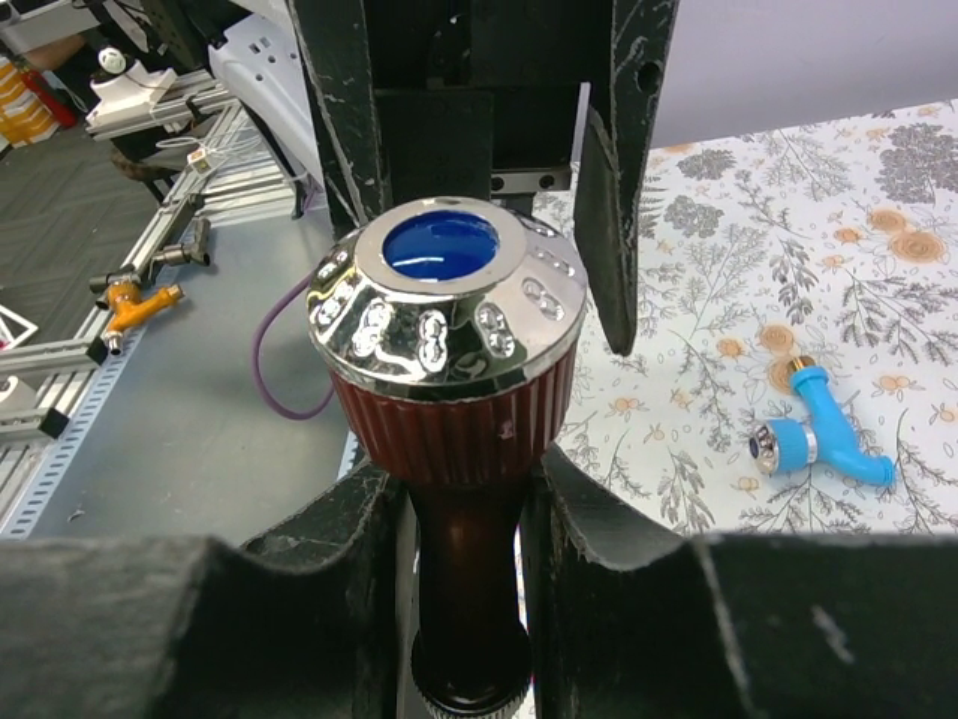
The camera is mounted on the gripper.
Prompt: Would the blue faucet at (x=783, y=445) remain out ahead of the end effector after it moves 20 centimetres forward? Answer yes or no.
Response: no

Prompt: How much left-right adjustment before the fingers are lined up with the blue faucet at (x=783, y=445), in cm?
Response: right: 21.7 centimetres

